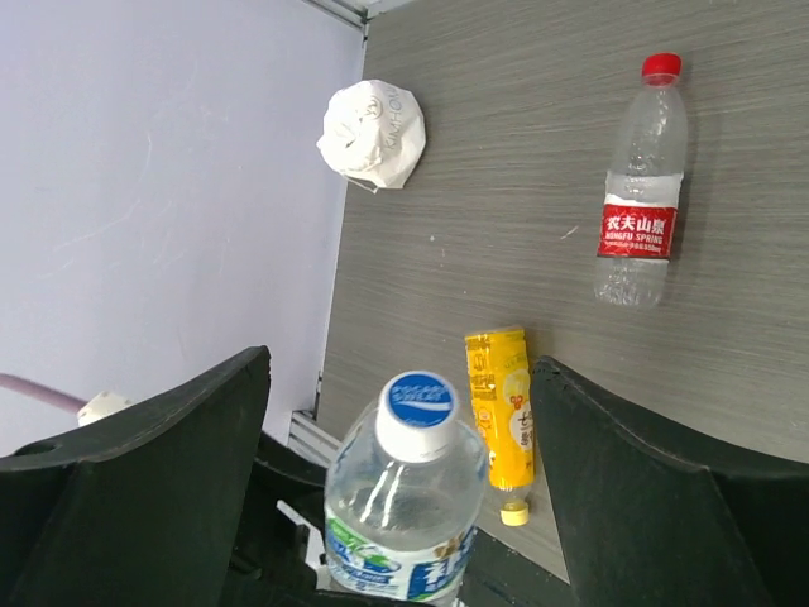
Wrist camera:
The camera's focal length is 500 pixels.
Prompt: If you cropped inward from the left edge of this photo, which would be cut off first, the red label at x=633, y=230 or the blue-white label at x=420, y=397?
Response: The blue-white label

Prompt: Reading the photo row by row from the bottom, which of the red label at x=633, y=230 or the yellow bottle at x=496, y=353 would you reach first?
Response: The yellow bottle

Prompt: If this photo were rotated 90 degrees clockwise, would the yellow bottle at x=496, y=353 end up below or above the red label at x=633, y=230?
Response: Above

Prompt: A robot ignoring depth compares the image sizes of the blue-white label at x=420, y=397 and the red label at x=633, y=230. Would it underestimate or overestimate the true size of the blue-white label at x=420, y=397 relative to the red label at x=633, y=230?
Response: Overestimate

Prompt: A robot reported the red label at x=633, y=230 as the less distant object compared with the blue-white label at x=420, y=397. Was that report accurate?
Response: No

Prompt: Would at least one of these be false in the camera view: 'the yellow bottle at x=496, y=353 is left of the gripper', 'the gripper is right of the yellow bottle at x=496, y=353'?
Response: Yes

